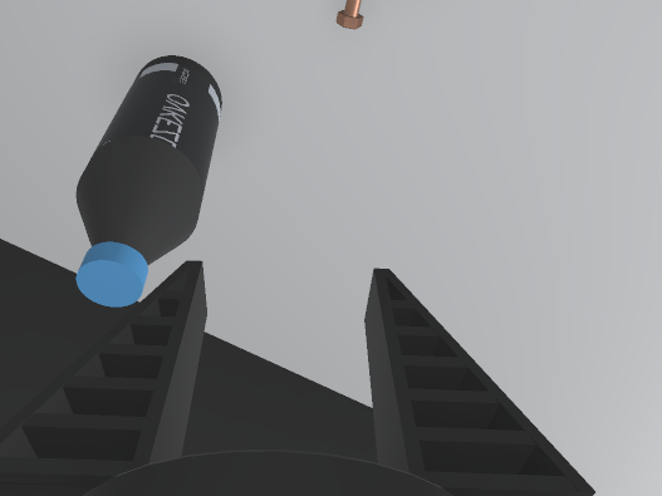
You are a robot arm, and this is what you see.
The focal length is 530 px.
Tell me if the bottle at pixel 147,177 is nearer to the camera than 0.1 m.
No.

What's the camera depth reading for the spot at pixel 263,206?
0.464 m.

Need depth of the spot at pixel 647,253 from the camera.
0.530 m.

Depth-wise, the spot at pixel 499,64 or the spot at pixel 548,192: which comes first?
The spot at pixel 499,64.

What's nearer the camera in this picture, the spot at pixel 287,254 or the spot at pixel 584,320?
The spot at pixel 287,254.

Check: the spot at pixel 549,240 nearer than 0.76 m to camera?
Yes.

